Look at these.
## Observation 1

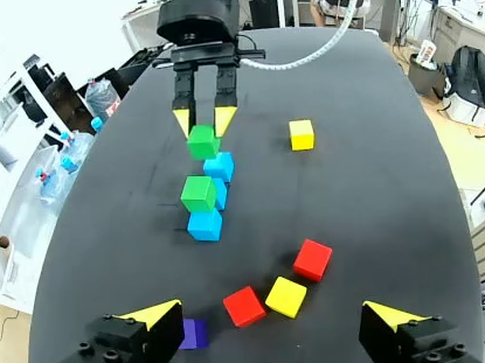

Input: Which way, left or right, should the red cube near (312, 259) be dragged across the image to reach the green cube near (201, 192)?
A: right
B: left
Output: B
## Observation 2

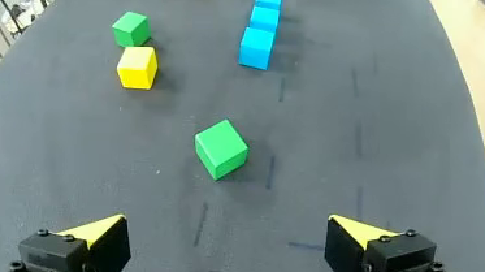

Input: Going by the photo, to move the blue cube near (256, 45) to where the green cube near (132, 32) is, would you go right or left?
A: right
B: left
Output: B
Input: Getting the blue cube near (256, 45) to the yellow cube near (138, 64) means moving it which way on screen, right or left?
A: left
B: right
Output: A
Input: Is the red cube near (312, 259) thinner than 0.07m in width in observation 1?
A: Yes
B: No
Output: A
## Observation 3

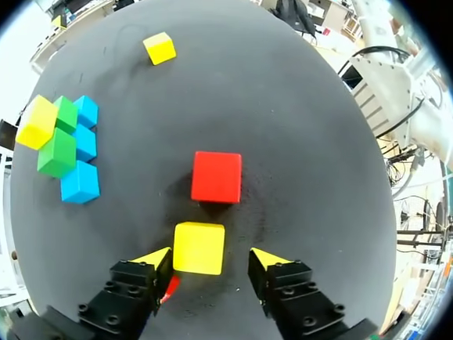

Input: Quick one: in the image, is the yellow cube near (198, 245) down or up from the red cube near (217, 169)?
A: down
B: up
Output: A
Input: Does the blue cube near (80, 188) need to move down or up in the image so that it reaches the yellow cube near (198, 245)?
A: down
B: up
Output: A
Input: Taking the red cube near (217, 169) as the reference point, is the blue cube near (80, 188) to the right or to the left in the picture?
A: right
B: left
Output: B
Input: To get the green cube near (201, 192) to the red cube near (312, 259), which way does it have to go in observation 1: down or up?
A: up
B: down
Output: B
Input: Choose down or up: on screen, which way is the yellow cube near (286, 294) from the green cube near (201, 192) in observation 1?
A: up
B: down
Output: B
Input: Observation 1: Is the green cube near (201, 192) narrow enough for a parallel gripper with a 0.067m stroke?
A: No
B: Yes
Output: B
